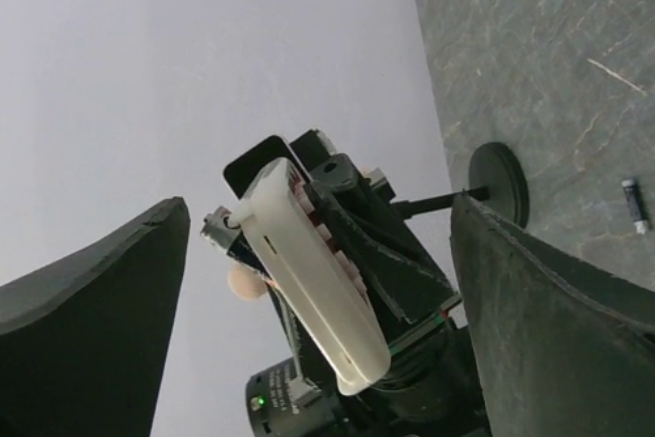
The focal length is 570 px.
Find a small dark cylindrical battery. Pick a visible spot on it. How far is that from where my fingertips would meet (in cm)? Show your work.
Where the fingertips would meet: pixel (317, 209), depth ≈ 14.9 cm
Small dark cylindrical battery: pixel (632, 189), depth ≈ 45.0 cm
Forward = object depth − fingertip depth = 45.0 − 14.9 = 30.1 cm
Right of the fingertips ≈ 24.9 cm
Down from the fingertips ≈ 1.9 cm
Straight-line distance = √(forward² + right² + down²) = √(30.1² + 24.9² + 1.9²) = 39.1 cm
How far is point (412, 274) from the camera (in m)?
0.208
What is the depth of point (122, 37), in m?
0.835
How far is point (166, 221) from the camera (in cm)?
12.9
